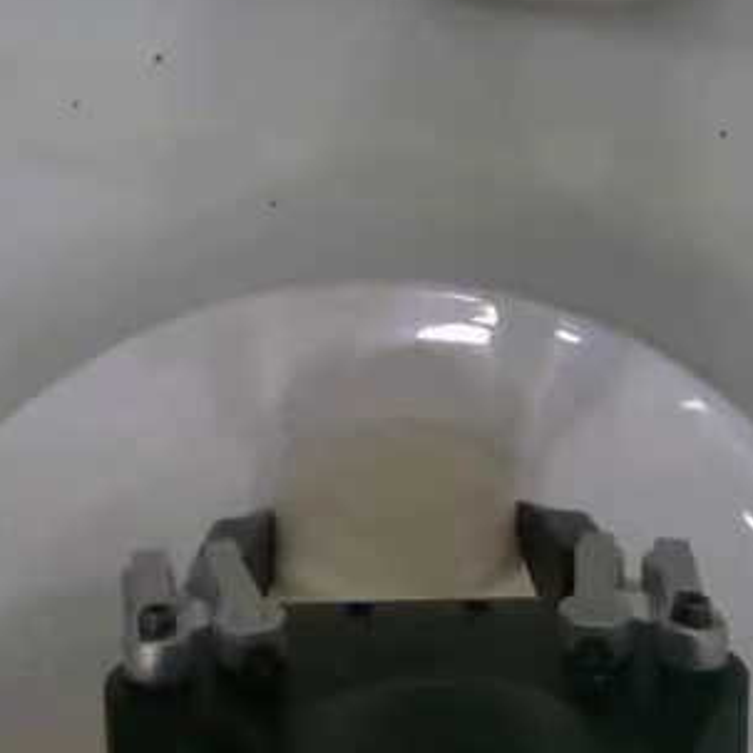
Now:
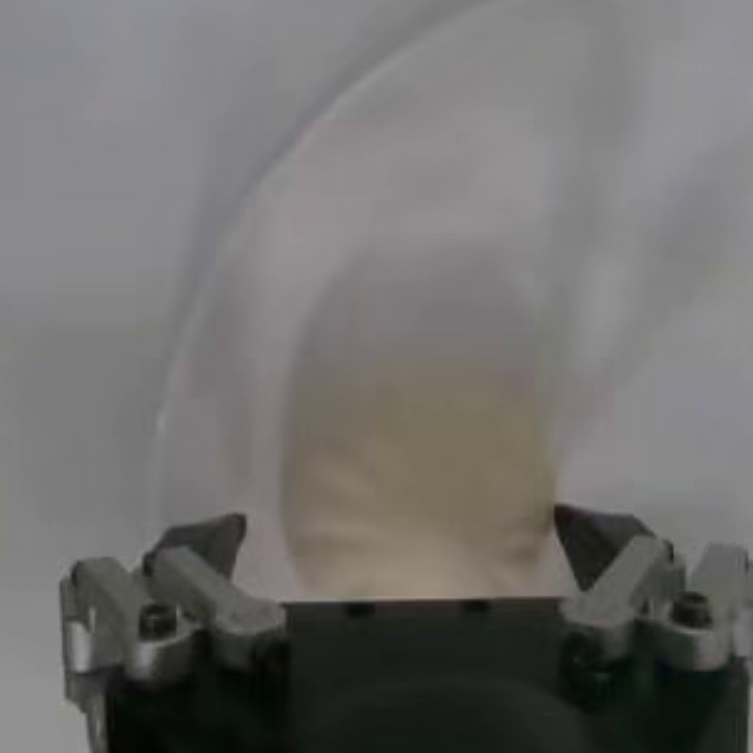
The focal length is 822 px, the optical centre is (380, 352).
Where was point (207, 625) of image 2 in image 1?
on the gripper
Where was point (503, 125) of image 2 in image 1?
[136, 464]
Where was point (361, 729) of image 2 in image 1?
on the gripper
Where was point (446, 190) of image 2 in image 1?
[85, 536]
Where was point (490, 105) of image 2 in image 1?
[119, 448]
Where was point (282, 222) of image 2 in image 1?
out of view
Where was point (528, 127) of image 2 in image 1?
[164, 463]
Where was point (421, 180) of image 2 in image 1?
[55, 530]
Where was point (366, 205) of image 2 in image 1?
out of view
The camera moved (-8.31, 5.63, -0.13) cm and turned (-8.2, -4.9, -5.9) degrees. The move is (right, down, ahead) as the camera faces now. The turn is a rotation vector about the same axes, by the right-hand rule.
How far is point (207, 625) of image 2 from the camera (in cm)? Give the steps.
Same point in image 1: it moves with the camera, so can't triangulate
Depth ~ 15.4 cm
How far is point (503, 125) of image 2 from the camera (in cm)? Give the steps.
Same point in image 1: (136, 464)
Lens distortion: small
With the camera's turn undone = (136, 464) rotated by (8.2, 4.9, 5.9) degrees = (208, 323)
Parallax in x = 208 - 503 = -295 px
Pixels from centre = 208 - 380 = -172 px
Depth = (focal length * move right - pixels from centre * move ahead) / parallax = (822 * (-8.31) - (-172) * (-0.13)) / (-295) = (-6830.82 - 22.36) / (-295) = -6853.18 / (-295) = 23.2 cm
